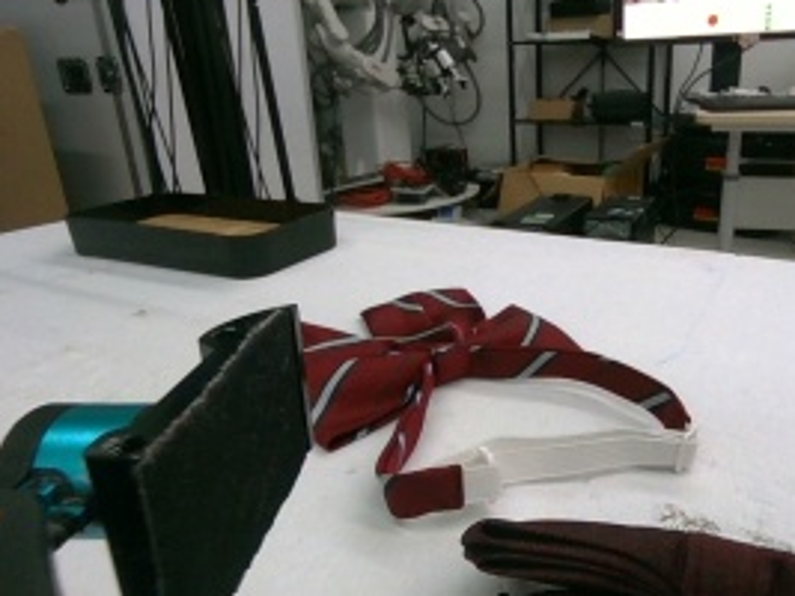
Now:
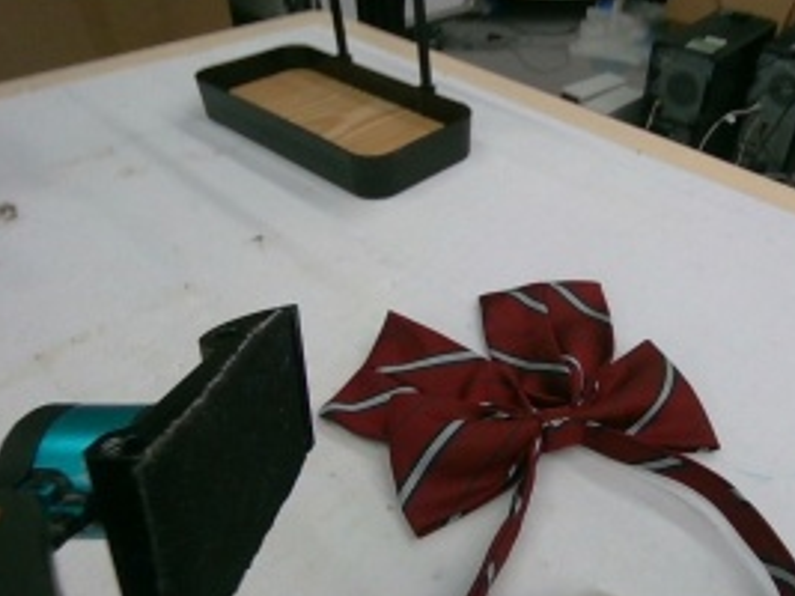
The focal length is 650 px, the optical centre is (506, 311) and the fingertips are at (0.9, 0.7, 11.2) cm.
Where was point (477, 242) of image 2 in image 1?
[354, 288]
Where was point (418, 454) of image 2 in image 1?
[321, 388]
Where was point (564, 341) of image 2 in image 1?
[441, 320]
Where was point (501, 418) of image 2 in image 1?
[393, 355]
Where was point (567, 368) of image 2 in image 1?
[446, 327]
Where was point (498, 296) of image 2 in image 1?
[379, 308]
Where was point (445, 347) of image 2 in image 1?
[338, 335]
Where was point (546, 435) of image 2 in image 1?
[436, 361]
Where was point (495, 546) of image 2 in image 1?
[402, 423]
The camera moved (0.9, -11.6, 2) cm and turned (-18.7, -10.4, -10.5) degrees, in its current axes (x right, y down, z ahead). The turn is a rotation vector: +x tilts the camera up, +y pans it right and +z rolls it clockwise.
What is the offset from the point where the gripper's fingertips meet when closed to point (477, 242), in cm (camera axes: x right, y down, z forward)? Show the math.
Same point in image 1: (354, 288)
Lens distortion: small
With the camera's turn undone = (354, 288) rotated by (18.7, 10.4, 10.5) degrees = (496, 51)
Disparity in y = 51 - 242 = -191 px
Pixels from centre = 51 - 311 = -260 px
Depth = (focal length * move down - pixels from centre * move ahead) / disparity = (650 * (-11.6) - (-260) * 2) / (-191) = (-7540 - (-520)) / (-191) = -7020 / (-191) = 36.8 cm
Right of the camera = (x - centre x) * depth / focal length = (477 - 506) * 36.8 / 650 = -1.6 cm
Down from the camera = (y - centre y) * depth / focal length = (242 - 311) * 36.8 / 650 = -3.9 cm
Offset = (right, down, depth) - fingertips = (-1.6, -3.9, 36.8) - (0.9, 0.7, 11.2) = (-2.5, -4.6, 25.6) cm
Between the fingers? no
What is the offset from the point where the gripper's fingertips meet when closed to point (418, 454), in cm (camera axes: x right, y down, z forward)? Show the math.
Same point in image 1: (321, 388)
Lens distortion: small
With the camera's turn undone = (321, 388) rotated by (18.7, 10.4, 10.5) degrees = (450, 151)
Disparity in y = 151 - 454 = -303 px
Pixels from centre = 151 - 311 = -160 px
Depth = (focal length * move down - pixels from centre * move ahead) / disparity = (650 * (-11.6) - (-160) * 2) / (-303) = (-7540 - (-320)) / (-303) = -7220 / (-303) = 23.8 cm
Right of the camera = (x - centre x) * depth / focal length = (418 - 506) * 23.8 / 650 = -3.2 cm
Down from the camera = (y - centre y) * depth / focal length = (454 - 311) * 23.8 / 650 = 5.2 cm
Offset = (right, down, depth) - fingertips = (-3.2, 5.2, 23.8) - (0.9, 0.7, 11.2) = (-4.1, 4.5, 12.6) cm
Between the fingers? no
